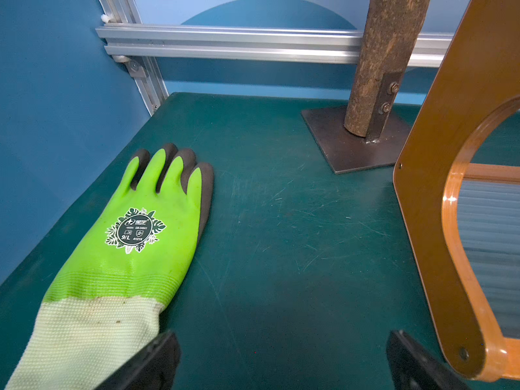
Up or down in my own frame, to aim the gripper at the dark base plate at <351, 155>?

up

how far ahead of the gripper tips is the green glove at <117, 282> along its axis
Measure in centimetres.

6.0

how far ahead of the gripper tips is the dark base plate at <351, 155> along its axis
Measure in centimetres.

19.6

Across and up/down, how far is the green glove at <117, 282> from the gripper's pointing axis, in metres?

left: 0.126, then down: 0.034

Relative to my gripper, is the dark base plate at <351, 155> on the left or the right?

right

